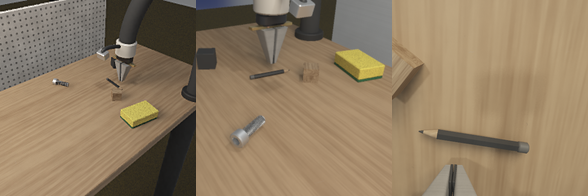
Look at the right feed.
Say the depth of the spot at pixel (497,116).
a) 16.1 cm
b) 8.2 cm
a)
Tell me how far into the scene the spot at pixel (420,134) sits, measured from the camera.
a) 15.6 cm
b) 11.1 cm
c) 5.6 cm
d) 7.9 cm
a)
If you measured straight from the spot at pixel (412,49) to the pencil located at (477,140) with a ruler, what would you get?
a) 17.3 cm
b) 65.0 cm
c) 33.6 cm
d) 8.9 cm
d)
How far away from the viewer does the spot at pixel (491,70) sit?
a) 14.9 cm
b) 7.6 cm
a)
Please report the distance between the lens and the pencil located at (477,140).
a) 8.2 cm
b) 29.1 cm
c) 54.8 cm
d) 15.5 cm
d)
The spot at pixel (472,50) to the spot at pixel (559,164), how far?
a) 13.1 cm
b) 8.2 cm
a)
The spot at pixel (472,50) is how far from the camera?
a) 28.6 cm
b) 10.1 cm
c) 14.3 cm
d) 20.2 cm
c)
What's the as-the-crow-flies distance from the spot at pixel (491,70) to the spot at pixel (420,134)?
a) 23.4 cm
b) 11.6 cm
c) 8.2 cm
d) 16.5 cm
c)
